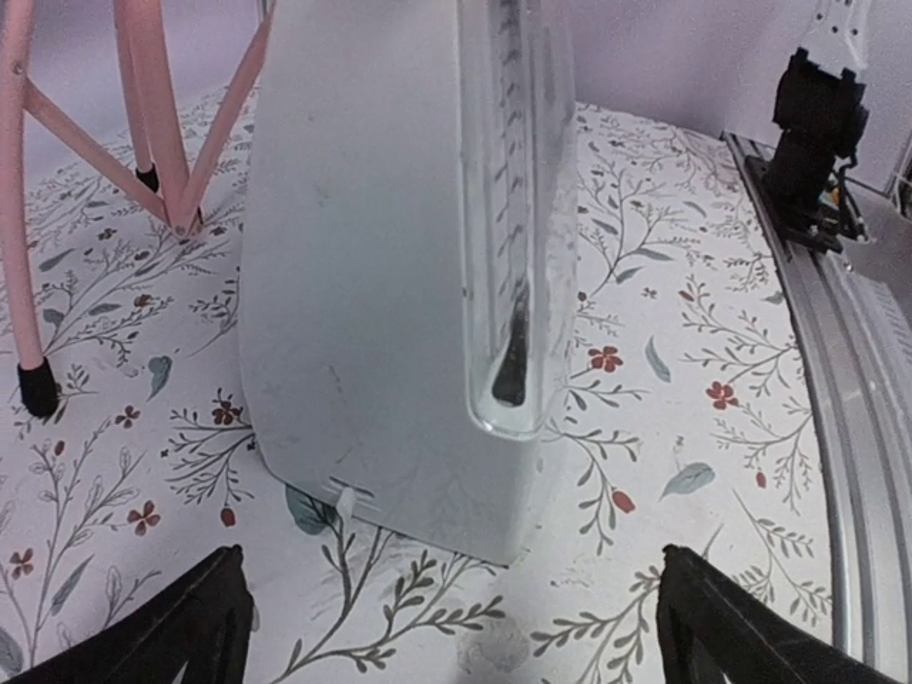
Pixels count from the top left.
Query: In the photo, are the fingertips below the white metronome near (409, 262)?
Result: Yes
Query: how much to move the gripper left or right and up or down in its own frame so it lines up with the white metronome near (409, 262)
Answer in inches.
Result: 0.4 in left; 2.3 in up
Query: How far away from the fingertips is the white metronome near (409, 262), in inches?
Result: ~2.7 in
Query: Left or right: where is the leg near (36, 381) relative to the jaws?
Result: Left
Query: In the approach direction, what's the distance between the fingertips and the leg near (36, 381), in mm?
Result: ~80 mm
